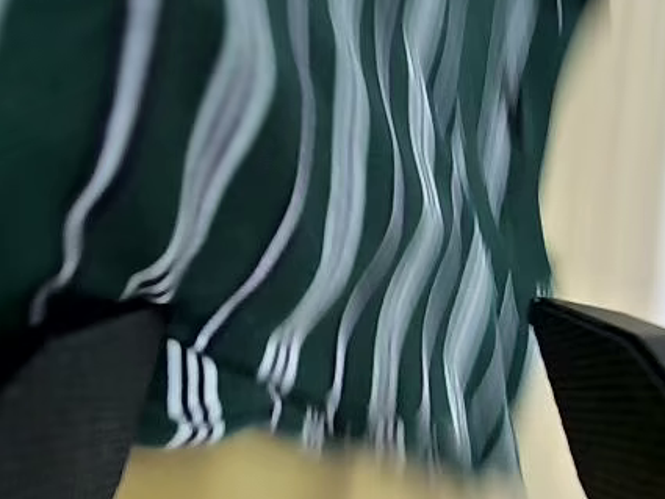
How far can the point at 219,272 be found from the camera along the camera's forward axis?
0.332 ft

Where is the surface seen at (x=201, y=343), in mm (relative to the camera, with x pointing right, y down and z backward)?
(-28, 20, -100)

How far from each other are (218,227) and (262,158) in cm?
1.9

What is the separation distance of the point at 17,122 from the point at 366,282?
92 millimetres

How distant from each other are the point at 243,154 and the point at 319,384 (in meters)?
0.064

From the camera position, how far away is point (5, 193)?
0.075 m

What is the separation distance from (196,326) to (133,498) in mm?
48

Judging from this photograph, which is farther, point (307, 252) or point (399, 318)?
point (399, 318)

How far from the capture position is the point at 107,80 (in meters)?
0.087

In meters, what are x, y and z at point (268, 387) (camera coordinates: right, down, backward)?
(-0.016, 0.034, -0.114)

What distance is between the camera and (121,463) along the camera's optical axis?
2.96 inches

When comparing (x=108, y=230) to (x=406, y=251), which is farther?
(x=406, y=251)

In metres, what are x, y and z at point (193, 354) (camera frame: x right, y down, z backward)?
(-0.030, 0.023, -0.099)

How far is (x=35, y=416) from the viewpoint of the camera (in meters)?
0.056

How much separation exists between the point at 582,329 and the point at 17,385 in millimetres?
81

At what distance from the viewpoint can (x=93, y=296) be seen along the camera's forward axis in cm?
8.6

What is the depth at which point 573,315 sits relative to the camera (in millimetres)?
83

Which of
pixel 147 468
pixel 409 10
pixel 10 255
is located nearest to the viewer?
pixel 10 255

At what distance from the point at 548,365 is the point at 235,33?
0.307 feet

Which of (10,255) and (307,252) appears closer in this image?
(10,255)

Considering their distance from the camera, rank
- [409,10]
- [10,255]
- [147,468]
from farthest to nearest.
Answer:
[409,10] → [147,468] → [10,255]

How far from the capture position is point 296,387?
121 mm

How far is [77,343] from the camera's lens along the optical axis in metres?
0.063
